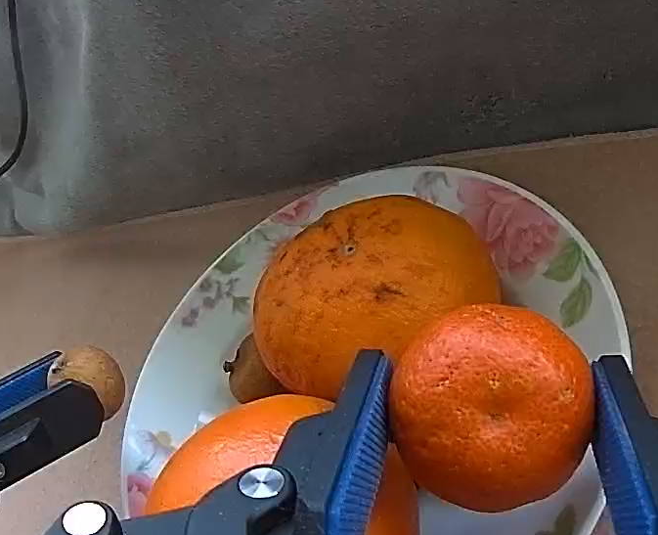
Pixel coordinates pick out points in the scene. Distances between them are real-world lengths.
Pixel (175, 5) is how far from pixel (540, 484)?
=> 187 mm.
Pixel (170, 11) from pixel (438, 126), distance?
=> 108 mm.
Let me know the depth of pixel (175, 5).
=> 195 mm.
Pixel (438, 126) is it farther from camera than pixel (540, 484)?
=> Yes.
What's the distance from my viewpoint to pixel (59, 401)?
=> 162 mm.
